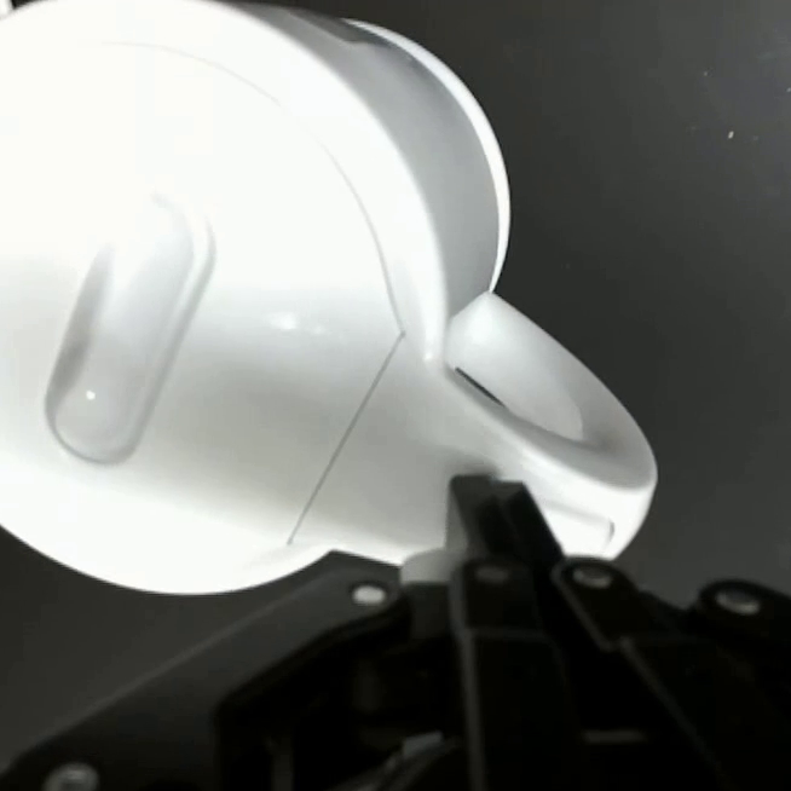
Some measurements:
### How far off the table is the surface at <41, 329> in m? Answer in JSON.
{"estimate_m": 0.180}

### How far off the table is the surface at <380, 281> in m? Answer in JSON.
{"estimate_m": 0.171}

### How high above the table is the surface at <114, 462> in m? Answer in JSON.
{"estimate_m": 0.181}

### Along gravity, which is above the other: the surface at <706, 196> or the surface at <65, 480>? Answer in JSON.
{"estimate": "surface at <65, 480>"}

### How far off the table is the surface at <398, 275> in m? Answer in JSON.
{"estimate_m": 0.171}

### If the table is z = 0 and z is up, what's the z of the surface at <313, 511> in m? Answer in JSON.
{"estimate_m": 0.177}

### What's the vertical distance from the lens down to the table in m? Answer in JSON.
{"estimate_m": 0.339}

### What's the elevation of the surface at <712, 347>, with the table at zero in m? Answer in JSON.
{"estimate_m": 0.000}

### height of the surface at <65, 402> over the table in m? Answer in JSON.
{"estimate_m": 0.182}

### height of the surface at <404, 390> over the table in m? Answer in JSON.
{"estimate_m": 0.171}

